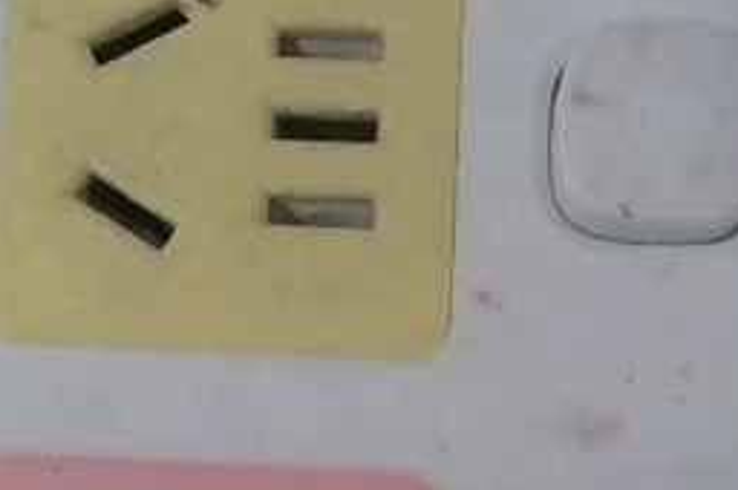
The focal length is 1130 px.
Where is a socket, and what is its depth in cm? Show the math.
Pixel: (232, 96)
Edge pixels: (1, 119), (456, 136)
Apparent span = sqrt((456 - 1)**2 + (136 - 119)**2) = 455 px
Real span ~ 3.3 cm
Depth = focal length * real span / apparent span = 1130 * 3.3 / 455 = 8.2 cm
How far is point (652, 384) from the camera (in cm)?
7.6
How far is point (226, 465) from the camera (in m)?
0.077
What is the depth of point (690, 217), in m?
0.077
